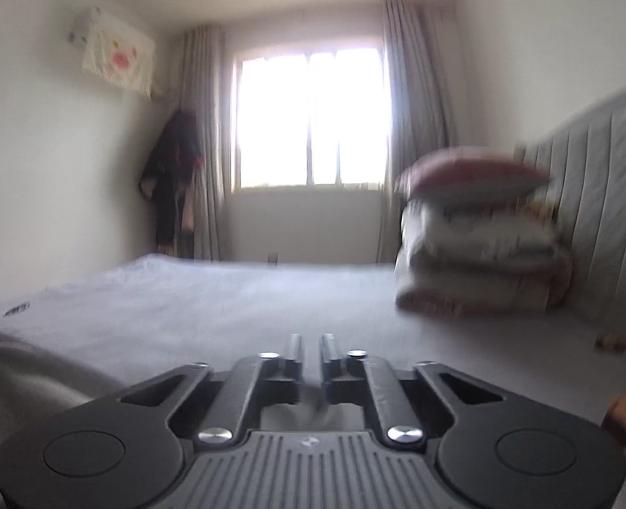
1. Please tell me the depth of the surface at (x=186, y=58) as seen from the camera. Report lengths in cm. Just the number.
247
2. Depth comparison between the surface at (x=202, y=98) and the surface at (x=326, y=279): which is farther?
surface at (x=202, y=98)
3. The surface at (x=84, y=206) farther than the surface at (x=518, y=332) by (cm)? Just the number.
115
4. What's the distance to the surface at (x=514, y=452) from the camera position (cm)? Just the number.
4
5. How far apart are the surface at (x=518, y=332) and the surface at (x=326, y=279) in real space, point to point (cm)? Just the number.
84
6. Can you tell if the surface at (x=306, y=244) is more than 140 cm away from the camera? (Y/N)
Y
